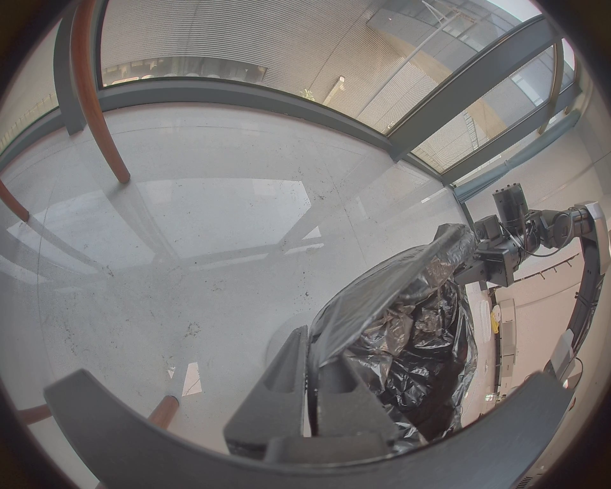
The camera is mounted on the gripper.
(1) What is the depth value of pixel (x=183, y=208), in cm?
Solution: Approximately 29 centimeters.
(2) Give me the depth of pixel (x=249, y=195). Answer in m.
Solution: Approximately 0.38 meters.
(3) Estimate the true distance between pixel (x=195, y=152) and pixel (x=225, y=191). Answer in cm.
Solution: Approximately 15 centimeters.
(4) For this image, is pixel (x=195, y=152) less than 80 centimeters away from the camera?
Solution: Yes.
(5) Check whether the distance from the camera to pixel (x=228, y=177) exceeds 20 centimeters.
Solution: Yes.
